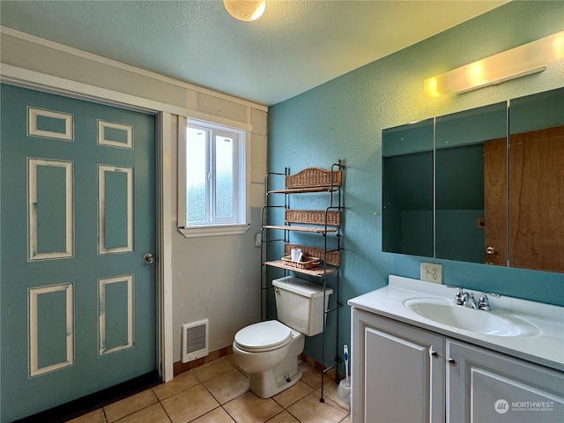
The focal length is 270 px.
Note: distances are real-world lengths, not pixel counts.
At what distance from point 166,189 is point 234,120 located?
0.89m

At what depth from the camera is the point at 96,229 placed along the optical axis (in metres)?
1.84

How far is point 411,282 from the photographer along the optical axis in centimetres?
161

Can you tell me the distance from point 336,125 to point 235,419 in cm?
210

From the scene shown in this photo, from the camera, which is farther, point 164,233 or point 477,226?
point 164,233

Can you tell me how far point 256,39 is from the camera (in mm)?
1560

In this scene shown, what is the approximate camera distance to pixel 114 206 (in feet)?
6.24

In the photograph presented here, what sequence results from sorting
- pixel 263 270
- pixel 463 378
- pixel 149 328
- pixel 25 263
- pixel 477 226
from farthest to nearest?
pixel 263 270 → pixel 149 328 → pixel 25 263 → pixel 477 226 → pixel 463 378

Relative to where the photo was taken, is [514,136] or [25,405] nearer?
[514,136]

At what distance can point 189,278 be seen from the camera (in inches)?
86.0

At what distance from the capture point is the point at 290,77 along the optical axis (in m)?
2.03

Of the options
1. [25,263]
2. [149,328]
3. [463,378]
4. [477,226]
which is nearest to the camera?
[463,378]

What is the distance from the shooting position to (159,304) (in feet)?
6.74

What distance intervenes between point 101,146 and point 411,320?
215 centimetres

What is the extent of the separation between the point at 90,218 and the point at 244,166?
1255 millimetres

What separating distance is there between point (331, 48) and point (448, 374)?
5.97 ft

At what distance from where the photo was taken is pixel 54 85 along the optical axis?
5.26 ft

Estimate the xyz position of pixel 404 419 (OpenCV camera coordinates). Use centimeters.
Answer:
(58, 98, 127)

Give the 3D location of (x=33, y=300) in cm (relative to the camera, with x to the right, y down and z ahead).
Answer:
(-151, 54, 163)

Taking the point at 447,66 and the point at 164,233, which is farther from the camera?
the point at 164,233

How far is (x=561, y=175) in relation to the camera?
1118mm

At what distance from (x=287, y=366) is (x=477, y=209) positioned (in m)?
1.63

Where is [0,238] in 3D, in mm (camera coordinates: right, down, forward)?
(-1608, 153, 1532)
